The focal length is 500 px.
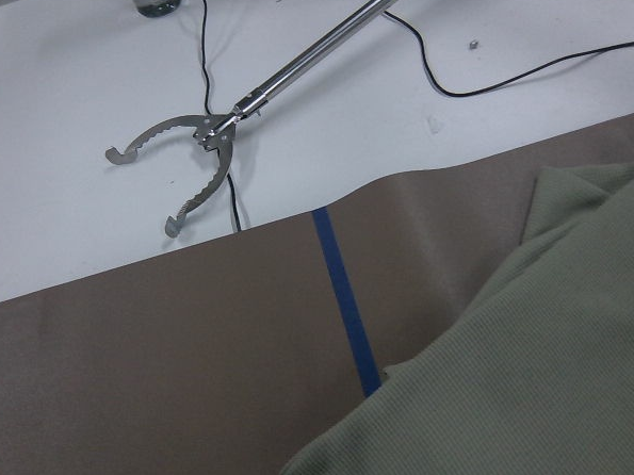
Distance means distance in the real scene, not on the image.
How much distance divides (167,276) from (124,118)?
1.112 ft

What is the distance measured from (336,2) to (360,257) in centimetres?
46.3

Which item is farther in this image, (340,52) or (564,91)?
(340,52)

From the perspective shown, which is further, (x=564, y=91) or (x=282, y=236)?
(x=564, y=91)

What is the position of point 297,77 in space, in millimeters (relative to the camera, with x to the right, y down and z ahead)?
(-21, -172, 533)

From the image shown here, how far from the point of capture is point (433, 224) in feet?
1.005

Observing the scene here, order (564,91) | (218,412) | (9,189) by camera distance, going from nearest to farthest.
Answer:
(218,412) → (564,91) → (9,189)

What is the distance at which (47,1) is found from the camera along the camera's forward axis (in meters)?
0.791

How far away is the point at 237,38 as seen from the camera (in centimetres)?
63.5

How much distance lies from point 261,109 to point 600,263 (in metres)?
0.385

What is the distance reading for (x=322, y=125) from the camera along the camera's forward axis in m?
0.521

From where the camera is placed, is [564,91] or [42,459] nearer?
[42,459]

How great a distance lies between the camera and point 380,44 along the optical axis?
1.899ft

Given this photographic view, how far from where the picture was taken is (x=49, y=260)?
1.580 ft

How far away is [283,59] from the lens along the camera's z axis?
1.952ft

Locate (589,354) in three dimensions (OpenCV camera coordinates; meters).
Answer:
(0.137, 0.059, 0.250)

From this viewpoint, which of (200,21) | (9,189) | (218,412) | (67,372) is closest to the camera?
(218,412)

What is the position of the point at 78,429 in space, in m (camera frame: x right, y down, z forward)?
(-0.133, 0.108, 0.274)

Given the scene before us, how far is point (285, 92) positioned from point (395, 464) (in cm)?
43.0

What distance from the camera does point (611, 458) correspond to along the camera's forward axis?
0.223 meters

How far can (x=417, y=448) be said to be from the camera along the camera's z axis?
0.239 metres

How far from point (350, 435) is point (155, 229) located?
0.310m

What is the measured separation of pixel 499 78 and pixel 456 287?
321 mm
